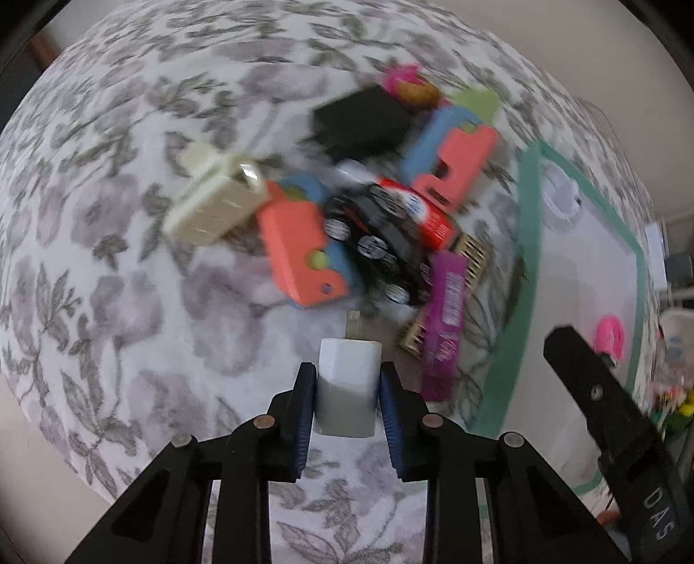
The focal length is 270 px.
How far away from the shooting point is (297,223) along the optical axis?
133mm

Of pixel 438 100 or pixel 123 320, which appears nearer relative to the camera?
pixel 123 320

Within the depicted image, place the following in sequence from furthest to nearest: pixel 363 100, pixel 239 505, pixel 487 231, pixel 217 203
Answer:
1. pixel 487 231
2. pixel 363 100
3. pixel 217 203
4. pixel 239 505

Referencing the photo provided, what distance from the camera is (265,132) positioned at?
0.158 m

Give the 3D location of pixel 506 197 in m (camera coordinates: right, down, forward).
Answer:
(0.125, -0.068, 0.182)

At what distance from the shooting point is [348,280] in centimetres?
13.5

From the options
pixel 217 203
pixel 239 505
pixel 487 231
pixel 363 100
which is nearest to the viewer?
pixel 239 505

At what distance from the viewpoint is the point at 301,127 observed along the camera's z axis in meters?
0.162

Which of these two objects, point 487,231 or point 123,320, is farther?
point 487,231

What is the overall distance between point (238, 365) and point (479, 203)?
19.0cm

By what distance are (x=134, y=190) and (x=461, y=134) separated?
216 millimetres

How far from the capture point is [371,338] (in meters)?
0.151

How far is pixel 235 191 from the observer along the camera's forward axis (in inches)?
4.48

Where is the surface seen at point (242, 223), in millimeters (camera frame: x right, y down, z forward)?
(-60, -35, 148)

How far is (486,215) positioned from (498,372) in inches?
4.27

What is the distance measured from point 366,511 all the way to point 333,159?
0.229 m

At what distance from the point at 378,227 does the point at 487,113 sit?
11.9 cm

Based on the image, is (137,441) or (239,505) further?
(137,441)

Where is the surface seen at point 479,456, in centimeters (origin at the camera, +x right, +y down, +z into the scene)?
(4.0, 5.1, 6.2)

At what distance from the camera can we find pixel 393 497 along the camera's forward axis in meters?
0.138

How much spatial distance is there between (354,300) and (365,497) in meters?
0.129

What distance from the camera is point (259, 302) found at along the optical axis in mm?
144

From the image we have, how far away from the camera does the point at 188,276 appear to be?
0.139m
